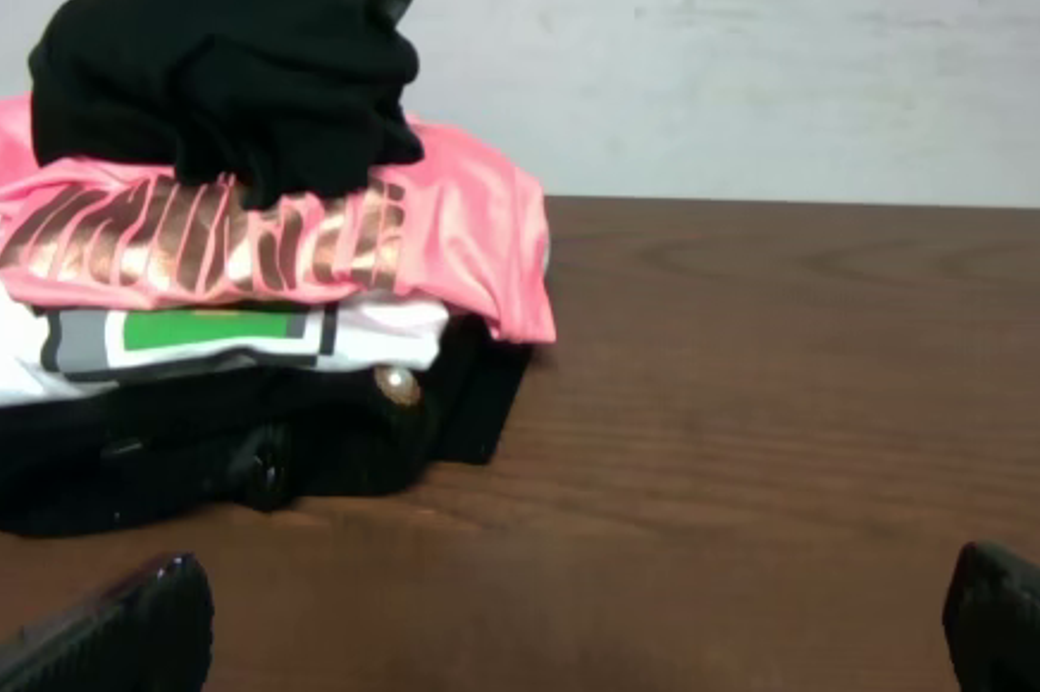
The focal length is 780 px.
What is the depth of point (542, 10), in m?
0.55
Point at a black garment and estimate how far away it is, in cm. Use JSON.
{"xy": [220, 68], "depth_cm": 29.3}
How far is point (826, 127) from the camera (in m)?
0.59
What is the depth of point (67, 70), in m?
0.31
